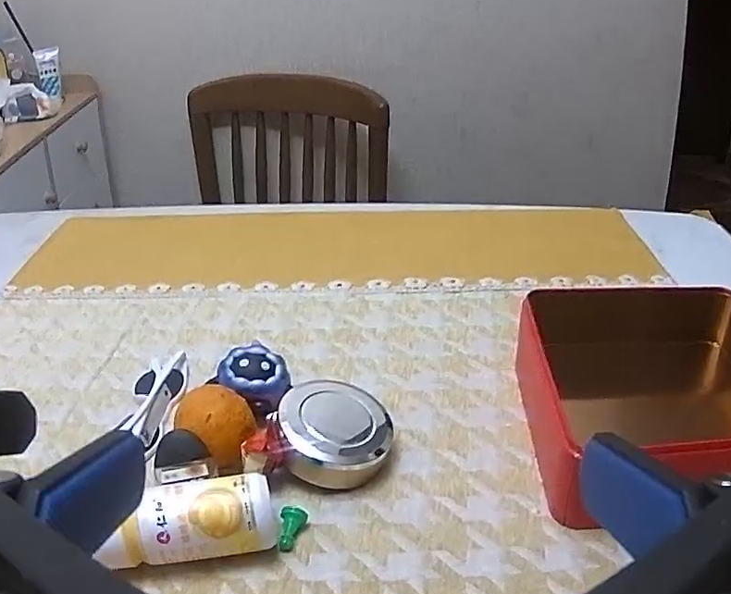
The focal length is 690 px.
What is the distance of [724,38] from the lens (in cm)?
274.4

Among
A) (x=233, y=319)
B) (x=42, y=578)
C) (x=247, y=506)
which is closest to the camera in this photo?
(x=42, y=578)

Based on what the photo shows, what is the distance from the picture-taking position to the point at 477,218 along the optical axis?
757mm

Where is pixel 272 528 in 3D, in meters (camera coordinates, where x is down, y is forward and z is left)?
(0.126, 0.357, 0.050)

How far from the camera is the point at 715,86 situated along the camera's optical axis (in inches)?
112.49

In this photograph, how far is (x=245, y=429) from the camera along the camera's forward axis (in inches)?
16.54

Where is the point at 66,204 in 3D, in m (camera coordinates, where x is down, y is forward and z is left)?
(-0.169, 1.190, 0.557)

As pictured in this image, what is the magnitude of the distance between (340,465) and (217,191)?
1.140m

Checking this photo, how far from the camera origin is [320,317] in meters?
0.592

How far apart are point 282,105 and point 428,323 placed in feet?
2.841

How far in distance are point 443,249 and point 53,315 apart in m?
0.389

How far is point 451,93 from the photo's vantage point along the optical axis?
1.379m

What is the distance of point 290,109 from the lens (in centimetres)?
131.8

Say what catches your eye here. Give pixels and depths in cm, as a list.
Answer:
- yellow houndstooth cloth [429,563]: 36.6 cm
- brown wooden chair [288,142]: 137.0 cm

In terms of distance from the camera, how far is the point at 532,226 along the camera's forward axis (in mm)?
735

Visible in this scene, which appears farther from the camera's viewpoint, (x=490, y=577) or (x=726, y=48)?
(x=726, y=48)

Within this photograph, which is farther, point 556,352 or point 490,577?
point 556,352

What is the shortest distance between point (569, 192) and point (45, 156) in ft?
3.586
